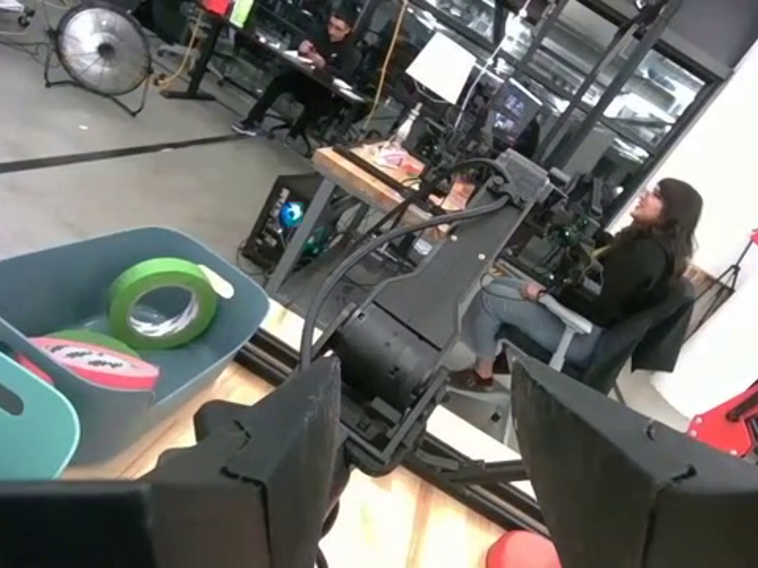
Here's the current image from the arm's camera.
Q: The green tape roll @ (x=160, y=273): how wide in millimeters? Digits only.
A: 116
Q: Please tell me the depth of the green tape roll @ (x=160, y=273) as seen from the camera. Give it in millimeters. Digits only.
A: 559
